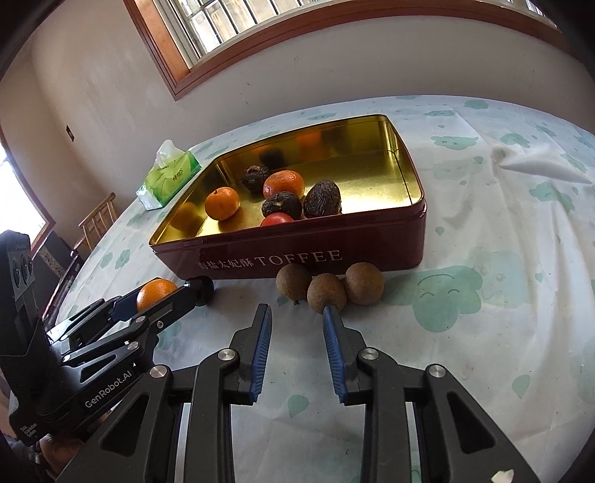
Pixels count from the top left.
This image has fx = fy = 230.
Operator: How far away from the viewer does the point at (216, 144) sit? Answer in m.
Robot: 0.578 meters
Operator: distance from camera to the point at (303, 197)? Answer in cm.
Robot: 22.7 centimeters
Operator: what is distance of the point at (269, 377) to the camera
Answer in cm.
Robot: 12.3 centimeters
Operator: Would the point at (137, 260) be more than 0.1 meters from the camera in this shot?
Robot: yes
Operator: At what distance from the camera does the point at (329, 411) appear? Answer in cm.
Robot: 9.9 centimeters
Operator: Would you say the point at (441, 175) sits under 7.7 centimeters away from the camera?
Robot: no
